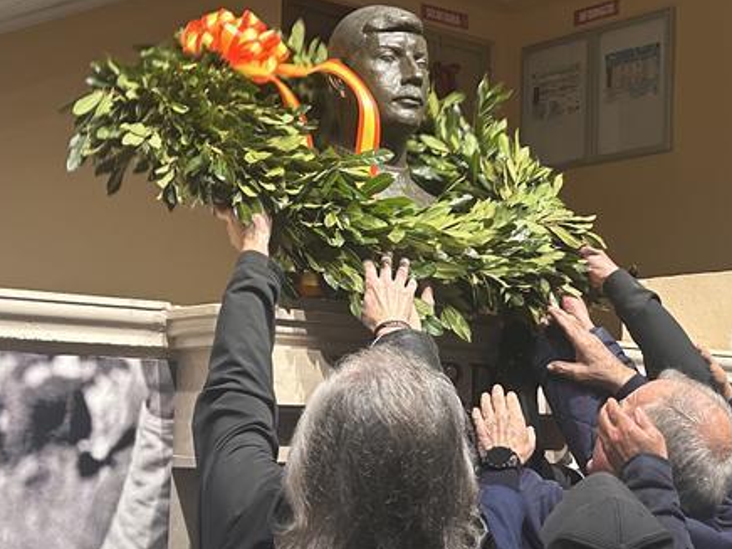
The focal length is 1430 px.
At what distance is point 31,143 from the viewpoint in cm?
627

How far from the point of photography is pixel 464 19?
772 centimetres

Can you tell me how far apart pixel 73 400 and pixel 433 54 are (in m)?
5.64

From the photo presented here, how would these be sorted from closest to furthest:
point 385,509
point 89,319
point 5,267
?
point 385,509, point 89,319, point 5,267

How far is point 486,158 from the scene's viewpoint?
2538 millimetres

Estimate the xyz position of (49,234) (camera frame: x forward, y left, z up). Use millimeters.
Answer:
(6246, 1329, 168)

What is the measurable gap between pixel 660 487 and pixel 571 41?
5.97 metres

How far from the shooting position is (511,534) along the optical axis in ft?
5.96

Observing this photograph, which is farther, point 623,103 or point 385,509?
point 623,103

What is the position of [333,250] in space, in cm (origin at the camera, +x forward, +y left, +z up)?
(221, 5, 4)

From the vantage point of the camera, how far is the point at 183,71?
216cm

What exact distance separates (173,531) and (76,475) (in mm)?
176

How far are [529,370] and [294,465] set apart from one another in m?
0.94

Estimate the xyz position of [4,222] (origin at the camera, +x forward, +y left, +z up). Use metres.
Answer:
(6.16, 1.49, 0.21)

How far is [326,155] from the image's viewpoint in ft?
7.23

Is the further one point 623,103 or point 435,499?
point 623,103

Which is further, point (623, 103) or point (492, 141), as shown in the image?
point (623, 103)

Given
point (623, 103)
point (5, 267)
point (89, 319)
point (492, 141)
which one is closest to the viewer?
point (89, 319)

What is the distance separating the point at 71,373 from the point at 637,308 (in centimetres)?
96

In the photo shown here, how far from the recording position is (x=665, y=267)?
7.10 m

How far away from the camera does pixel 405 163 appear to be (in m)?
2.52

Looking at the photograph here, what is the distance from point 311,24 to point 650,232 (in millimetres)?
1964

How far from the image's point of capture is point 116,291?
6.41 metres
